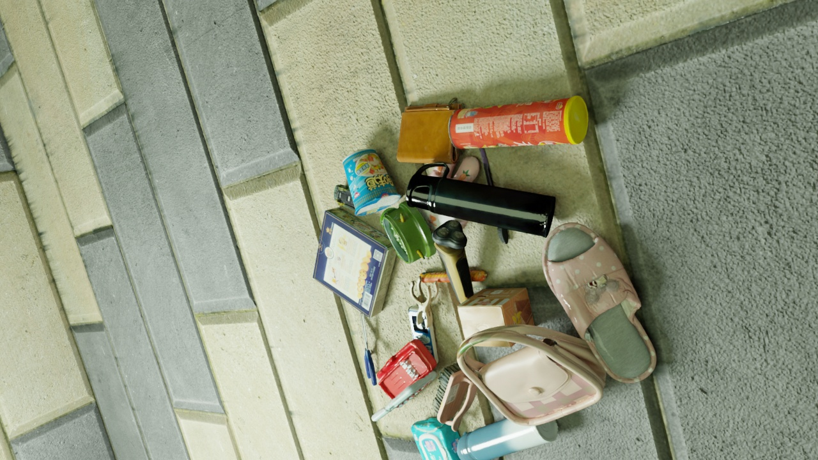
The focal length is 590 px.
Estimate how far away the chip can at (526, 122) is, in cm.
93.6
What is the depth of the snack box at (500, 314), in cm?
103.9
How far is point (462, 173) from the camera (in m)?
1.040
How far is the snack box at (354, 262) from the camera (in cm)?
126.4
